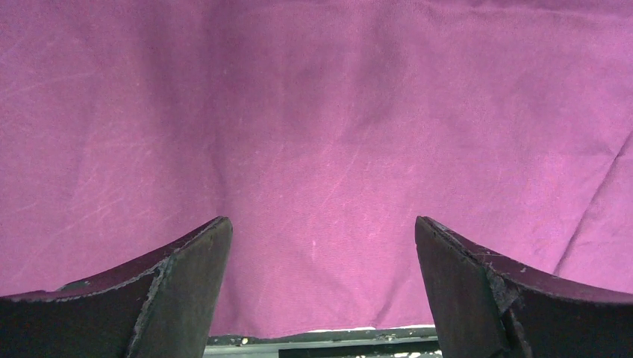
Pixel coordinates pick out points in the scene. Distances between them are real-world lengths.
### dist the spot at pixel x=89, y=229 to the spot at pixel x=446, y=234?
approx. 23.8 centimeters

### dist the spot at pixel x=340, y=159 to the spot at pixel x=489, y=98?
approx. 11.1 centimeters

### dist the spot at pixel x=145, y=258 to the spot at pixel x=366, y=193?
approx. 17.2 centimeters

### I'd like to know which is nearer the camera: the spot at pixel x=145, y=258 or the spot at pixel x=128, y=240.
the spot at pixel x=145, y=258

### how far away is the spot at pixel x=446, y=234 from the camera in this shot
approx. 11.6 centimeters

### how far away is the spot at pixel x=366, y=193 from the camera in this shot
approx. 24.4 centimeters

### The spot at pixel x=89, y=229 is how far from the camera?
approx. 22.7 centimeters

